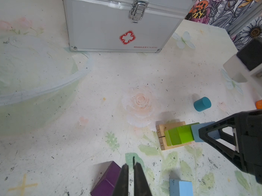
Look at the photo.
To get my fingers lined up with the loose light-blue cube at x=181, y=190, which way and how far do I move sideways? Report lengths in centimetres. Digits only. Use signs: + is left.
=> -9.0
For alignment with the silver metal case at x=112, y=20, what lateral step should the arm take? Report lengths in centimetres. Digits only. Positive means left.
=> +3.5
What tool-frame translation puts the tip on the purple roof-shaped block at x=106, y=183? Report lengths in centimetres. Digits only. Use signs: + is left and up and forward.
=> [+3.7, -10.7, +5.9]
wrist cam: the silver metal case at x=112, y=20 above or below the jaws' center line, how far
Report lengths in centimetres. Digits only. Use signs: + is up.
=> +10.6
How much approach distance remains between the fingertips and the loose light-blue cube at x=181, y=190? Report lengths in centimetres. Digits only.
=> 7.3
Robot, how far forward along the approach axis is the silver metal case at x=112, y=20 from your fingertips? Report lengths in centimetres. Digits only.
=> 22.5
